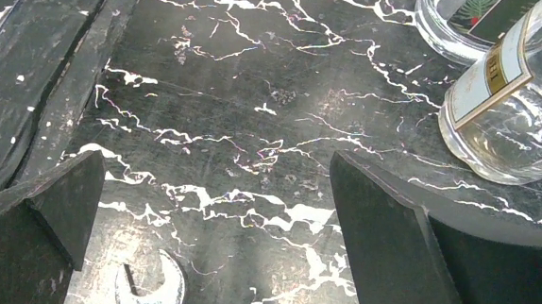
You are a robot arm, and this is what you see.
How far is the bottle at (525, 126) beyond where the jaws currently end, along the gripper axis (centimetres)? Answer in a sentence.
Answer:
To be level with the bottle at (525, 126), the gripper must still advance 5.6 cm.
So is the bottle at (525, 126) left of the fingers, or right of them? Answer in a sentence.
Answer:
With respect to the fingers, the bottle at (525, 126) is located on the right.
